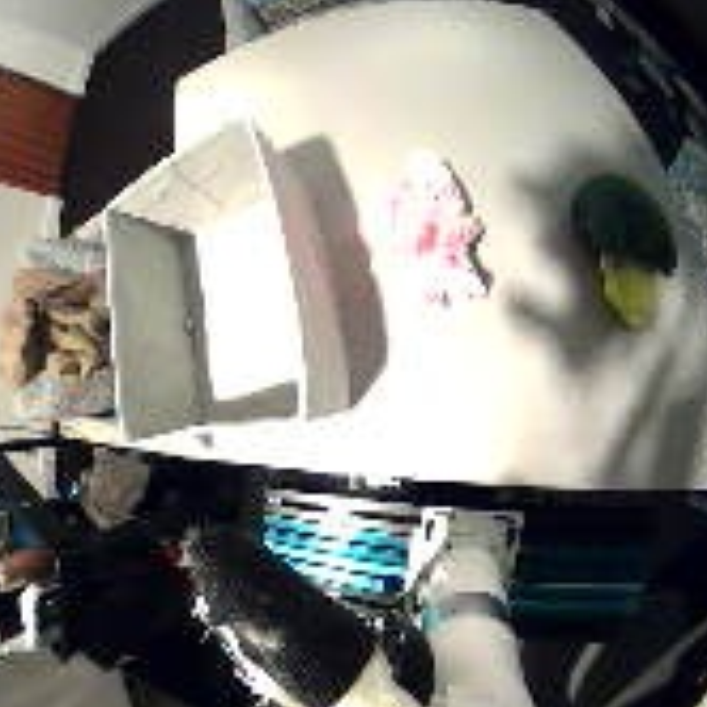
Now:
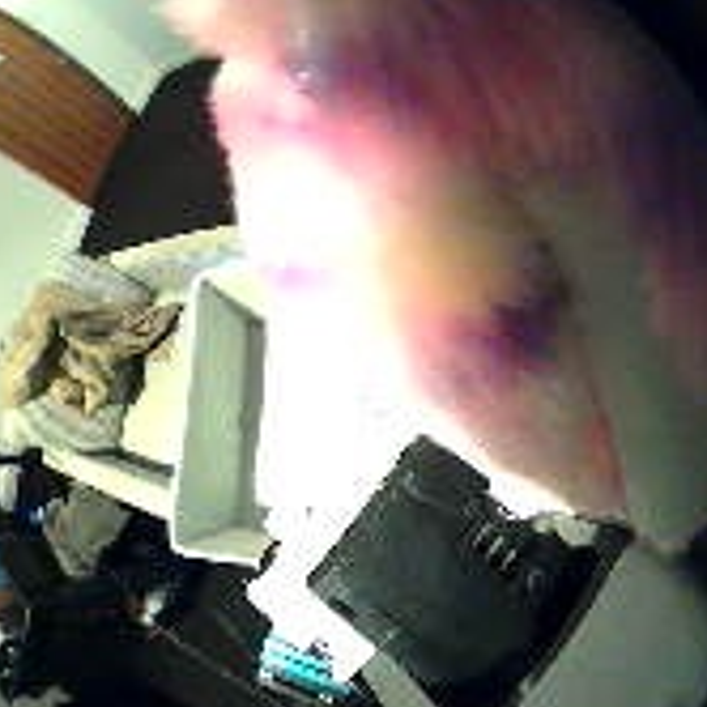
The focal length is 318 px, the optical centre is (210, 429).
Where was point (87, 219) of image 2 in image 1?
[59, 207]
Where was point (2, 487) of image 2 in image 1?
[36, 471]
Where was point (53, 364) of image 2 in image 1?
[42, 340]
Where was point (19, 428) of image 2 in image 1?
[28, 406]
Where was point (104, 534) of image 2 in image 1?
[134, 490]
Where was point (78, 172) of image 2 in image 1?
[37, 167]
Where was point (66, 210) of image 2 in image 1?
[36, 206]
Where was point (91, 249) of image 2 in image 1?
[65, 231]
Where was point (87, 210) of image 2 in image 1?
[56, 199]
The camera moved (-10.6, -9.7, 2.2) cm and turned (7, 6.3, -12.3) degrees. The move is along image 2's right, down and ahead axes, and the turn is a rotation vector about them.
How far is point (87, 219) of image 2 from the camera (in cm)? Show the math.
Same point in image 1: (59, 207)
Lens distortion: too large to triangulate
Depth ~ 240.0 cm
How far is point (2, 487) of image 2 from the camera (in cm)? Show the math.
Same point in image 1: (36, 471)
Lens distortion: too large to triangulate
Depth ~ 225.5 cm
